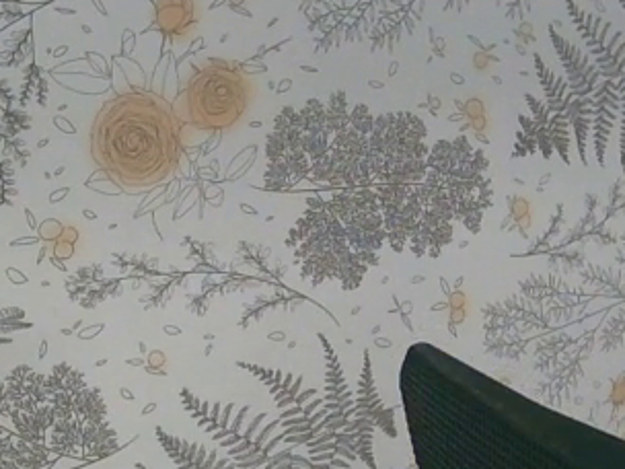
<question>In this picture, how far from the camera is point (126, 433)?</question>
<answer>33.2 centimeters</answer>
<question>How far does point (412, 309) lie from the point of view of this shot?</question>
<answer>40.8 centimeters</answer>
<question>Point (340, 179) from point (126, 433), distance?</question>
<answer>15.0 centimeters</answer>
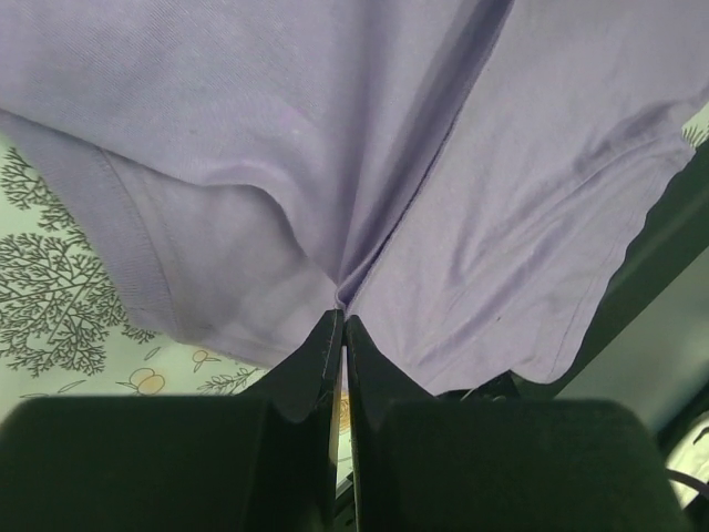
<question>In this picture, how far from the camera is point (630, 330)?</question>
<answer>38.1 centimeters</answer>
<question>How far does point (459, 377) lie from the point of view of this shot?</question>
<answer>28.1 centimeters</answer>
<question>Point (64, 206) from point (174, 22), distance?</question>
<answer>6.7 centimeters</answer>
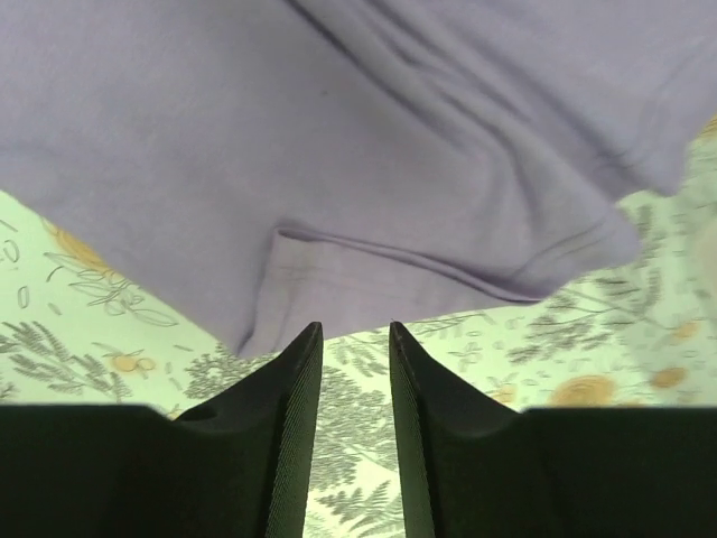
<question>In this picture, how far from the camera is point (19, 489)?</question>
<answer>3.0 centimeters</answer>
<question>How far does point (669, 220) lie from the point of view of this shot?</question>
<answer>21.1 centimeters</answer>
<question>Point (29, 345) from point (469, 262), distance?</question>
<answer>22.3 centimeters</answer>
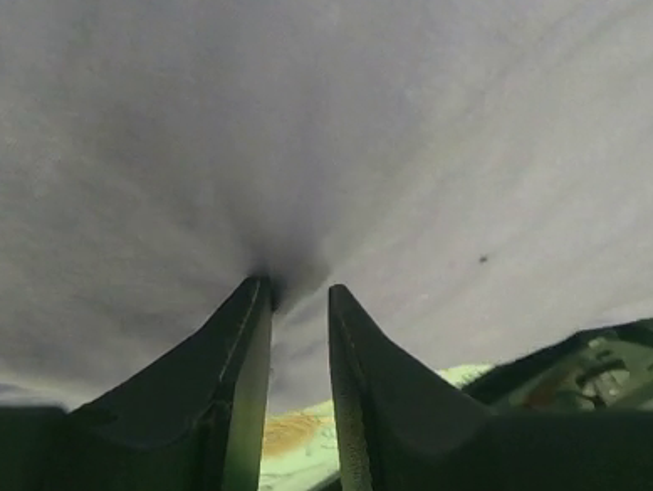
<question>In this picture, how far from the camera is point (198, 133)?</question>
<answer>11.5 centimeters</answer>
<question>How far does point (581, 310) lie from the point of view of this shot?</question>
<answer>21.4 centimeters</answer>
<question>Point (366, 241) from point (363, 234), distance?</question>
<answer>0.3 centimeters</answer>
